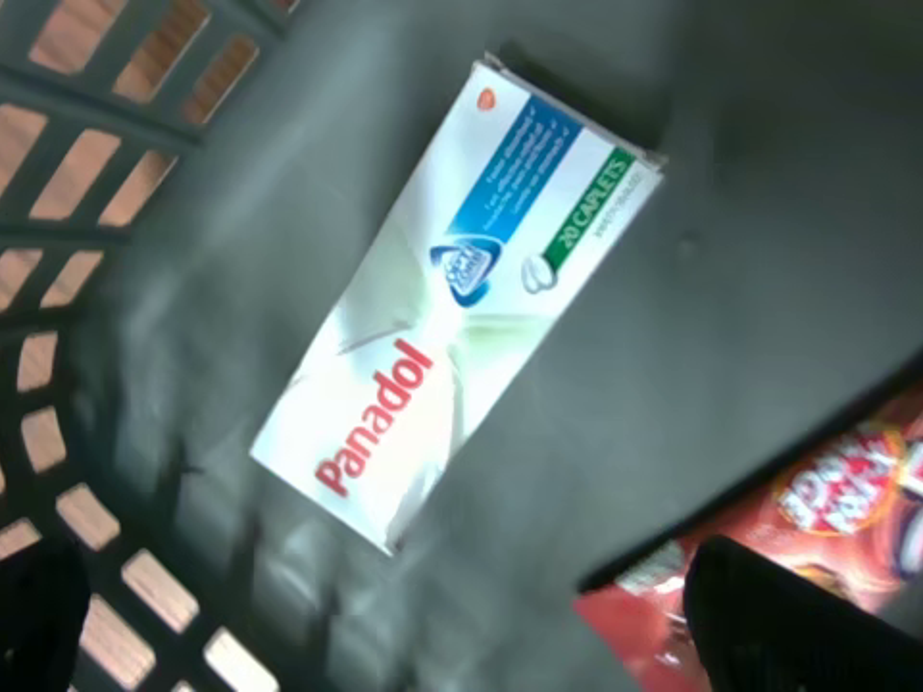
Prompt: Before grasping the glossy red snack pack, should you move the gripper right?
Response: Yes

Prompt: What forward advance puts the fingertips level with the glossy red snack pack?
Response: About 51 mm

